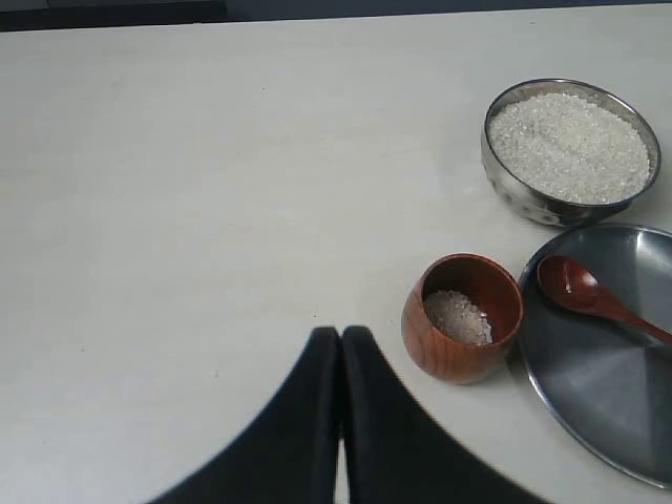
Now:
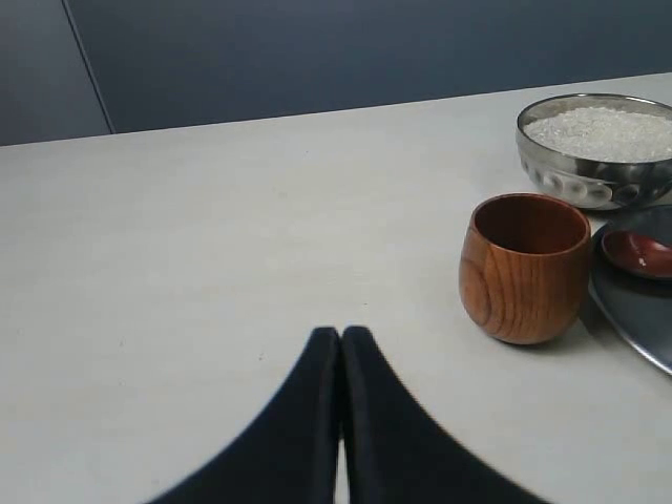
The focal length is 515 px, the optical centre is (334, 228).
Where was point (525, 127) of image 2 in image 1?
[492, 124]
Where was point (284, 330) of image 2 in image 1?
[238, 345]
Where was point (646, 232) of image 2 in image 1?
[582, 257]
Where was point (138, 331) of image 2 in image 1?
[98, 337]
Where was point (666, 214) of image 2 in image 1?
[603, 235]
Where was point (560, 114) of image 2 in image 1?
[531, 99]
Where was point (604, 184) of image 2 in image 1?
[552, 214]
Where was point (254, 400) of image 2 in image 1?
[212, 424]
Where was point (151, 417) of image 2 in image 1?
[120, 438]
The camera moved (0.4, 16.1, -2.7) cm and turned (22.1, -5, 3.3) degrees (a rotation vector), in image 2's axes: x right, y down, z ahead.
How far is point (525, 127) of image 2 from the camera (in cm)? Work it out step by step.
Same point in image 1: (492, 124)
Lens distortion: small
Corrected for the turn = (492, 124) rotated by (-22.1, 5, -3.3) degrees = (541, 314)
Disparity in y = 314 - 127 = 187 px
Pixels from centre = 314 - 228 = 86 px
Depth = (focal length * move down - pixels from centre * move ahead) / disparity = (515 * 16.1 - 86 * (-2.7)) / 187 = (8291.5 - (-232.2)) / 187 = 8523.7 / 187 = 45.6 cm
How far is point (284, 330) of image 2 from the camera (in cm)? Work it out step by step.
Same point in image 1: (238, 345)
Lens distortion: small
Corrected for the turn = (238, 345) rotated by (-22.1, 5, -3.3) degrees = (285, 589)
Disparity in y = 589 - 330 = 259 px
Pixels from centre = 589 - 228 = 361 px
Depth = (focal length * move down - pixels from centre * move ahead) / disparity = (515 * 16.1 - 361 * (-2.7)) / 259 = (8291.5 - (-974.7)) / 259 = 9266.2 / 259 = 35.8 cm
